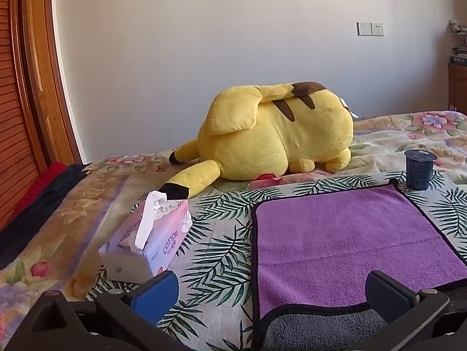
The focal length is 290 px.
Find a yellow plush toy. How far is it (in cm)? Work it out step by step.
Location: (254, 131)
Edges: (244, 85), (260, 176)
Apparent span = sqrt((260 - 244)**2 + (176 - 85)**2) = 92 px
Real span ~ 21.3 cm
Depth = focal length * real span / apparent span = 290 * 21.3 / 92 = 67.1 cm
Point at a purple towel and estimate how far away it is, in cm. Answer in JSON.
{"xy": [317, 248], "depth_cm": 39.1}
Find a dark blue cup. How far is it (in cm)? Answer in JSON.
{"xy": [419, 161], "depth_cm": 48.5}
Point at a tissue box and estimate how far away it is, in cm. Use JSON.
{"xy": [124, 265], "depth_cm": 34.4}
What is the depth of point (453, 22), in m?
1.329
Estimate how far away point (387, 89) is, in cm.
157.5
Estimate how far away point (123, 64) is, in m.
1.365
